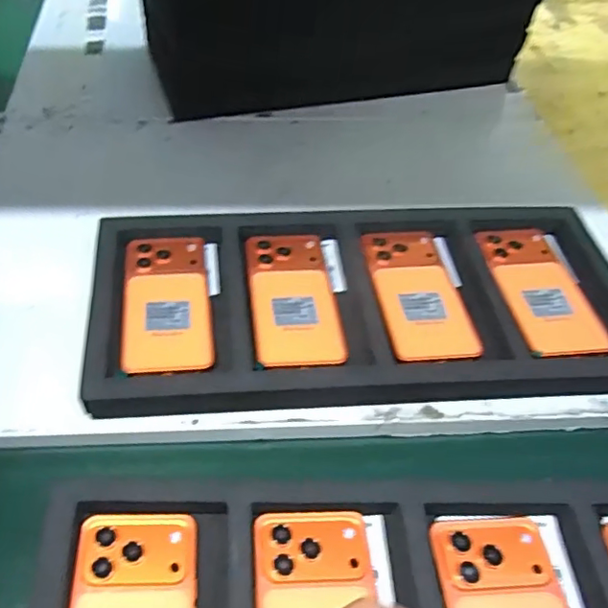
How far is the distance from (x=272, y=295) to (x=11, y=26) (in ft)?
3.297

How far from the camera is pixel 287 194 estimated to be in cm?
69.2

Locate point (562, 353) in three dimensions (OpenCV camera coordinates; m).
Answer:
(0.218, 0.048, 0.509)

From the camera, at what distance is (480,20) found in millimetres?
840

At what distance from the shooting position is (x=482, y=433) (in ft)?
1.545

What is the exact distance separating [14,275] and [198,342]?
8.03 inches

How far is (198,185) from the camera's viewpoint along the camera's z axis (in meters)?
0.678

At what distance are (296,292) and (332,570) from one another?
0.259 meters

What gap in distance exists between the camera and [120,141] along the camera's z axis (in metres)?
0.707

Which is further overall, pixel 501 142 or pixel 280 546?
pixel 501 142

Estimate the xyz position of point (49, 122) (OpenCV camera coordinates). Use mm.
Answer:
(-322, -220, 721)

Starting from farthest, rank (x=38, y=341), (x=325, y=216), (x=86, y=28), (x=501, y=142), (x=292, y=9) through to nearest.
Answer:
(x=86, y=28)
(x=501, y=142)
(x=292, y=9)
(x=325, y=216)
(x=38, y=341)

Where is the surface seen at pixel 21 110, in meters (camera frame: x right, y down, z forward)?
(-0.364, -0.239, 0.736)

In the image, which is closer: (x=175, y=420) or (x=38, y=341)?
(x=175, y=420)

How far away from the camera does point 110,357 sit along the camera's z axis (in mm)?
445

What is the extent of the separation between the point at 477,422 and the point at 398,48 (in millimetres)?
551

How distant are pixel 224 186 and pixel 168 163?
72 mm

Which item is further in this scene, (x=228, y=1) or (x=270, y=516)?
(x=228, y=1)

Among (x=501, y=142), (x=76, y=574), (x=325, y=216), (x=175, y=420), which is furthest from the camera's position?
(x=501, y=142)

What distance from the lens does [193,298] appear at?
510mm

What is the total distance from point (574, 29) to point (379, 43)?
1.471 ft

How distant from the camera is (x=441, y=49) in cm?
85.1

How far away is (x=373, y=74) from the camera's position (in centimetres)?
83.5
